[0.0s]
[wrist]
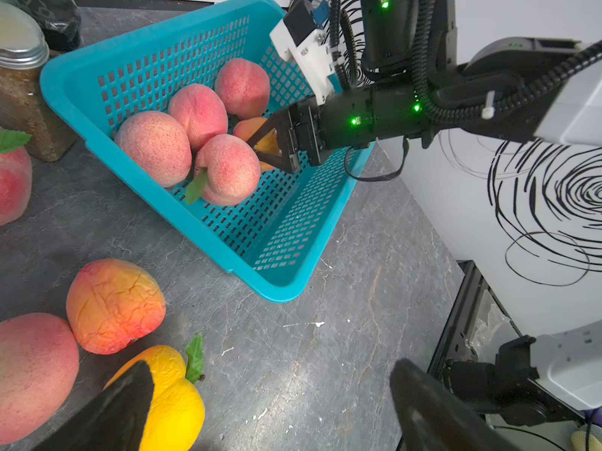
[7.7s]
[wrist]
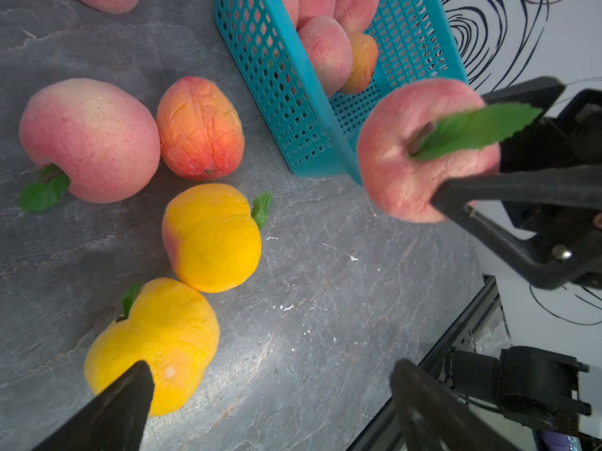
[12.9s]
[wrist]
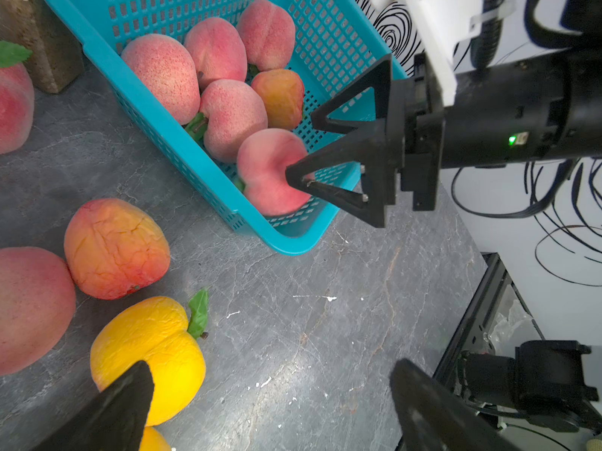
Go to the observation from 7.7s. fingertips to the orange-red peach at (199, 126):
15.7cm.
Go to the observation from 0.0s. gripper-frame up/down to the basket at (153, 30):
Up 13.8cm.
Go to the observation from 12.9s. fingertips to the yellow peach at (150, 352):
10.7cm.
